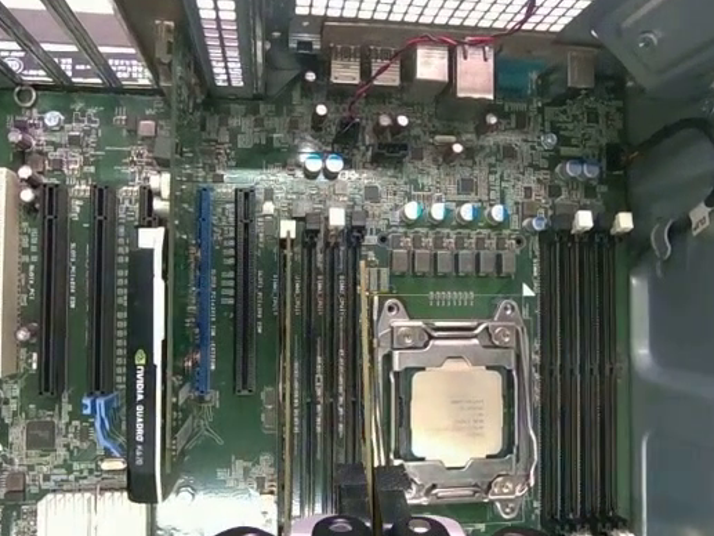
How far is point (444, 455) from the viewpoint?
248 millimetres

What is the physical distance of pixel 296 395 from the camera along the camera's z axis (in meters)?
0.244

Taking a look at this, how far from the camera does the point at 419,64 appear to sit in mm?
234

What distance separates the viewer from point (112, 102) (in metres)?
0.239

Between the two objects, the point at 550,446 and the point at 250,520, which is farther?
the point at 550,446

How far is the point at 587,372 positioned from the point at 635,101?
13.3cm

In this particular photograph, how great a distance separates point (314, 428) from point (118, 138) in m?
0.156

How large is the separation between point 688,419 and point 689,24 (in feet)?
0.520

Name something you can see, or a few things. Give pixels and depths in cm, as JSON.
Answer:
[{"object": "silver processor socket", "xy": [455, 412], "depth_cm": 24.9}]

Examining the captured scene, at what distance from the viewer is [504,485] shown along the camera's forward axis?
0.253 metres

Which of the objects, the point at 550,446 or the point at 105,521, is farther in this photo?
the point at 550,446

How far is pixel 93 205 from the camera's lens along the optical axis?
23.0 centimetres

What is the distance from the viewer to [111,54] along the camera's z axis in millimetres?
206

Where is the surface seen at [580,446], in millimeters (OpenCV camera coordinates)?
(108, 87, 265)

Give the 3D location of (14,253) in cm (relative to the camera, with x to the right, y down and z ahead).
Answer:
(-14.5, -0.6, 22.4)

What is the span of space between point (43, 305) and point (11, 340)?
1.9cm

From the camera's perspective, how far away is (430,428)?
0.247m

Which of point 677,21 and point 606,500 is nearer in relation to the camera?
point 677,21
